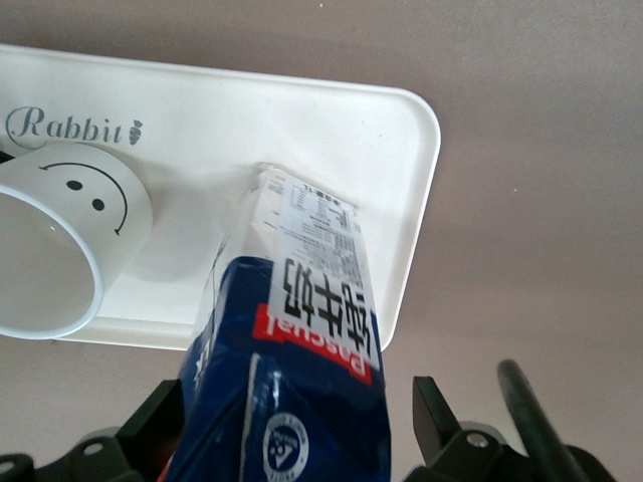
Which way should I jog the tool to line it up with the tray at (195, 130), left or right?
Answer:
left
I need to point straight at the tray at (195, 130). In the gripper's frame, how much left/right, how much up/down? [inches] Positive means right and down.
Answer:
-2.8, -4.8
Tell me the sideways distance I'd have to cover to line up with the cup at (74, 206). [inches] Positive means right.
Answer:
-4.5
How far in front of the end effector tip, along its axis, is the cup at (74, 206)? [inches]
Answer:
1.6
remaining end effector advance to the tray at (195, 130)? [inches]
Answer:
3.9
